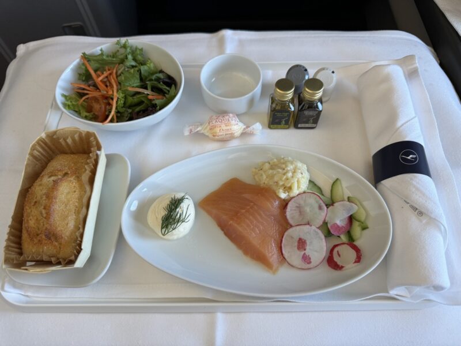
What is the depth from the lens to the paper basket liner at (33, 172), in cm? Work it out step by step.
Edge pixels: (69, 127), (43, 272)
Actual span parallel to the image plane ≈ 13.8 cm
Apparent span = √((69 - 43)² + (272 - 127)²) = 147 px
Focal length ≈ 330 px
Depth = focal length × actual span / apparent span = 330 × 13.8 / 147 = 31.0 cm
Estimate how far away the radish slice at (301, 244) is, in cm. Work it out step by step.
Edge pixels: (281, 247), (326, 247)
Actual span parallel to the image plane ≈ 4.2 cm
Apparent span = 326 - 281 = 45 px
Depth = focal length × actual span / apparent span = 330 × 4.2 / 45 = 30.8 cm
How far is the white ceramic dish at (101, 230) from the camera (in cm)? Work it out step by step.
Edge pixels: (127, 158), (19, 283)
Actual span parallel to the image plane ≈ 15.4 cm
Apparent span = √((127 - 19)² + (283 - 158)²) = 165 px
Depth = focal length × actual span / apparent span = 330 × 15.4 / 165 = 30.8 cm
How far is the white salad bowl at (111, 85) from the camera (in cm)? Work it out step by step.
Edge pixels: (56, 83), (184, 83)
Actual span parallel to the image plane ≈ 14.3 cm
Apparent span = 184 - 56 = 128 px
Depth = focal length × actual span / apparent span = 330 × 14.3 / 128 = 36.9 cm
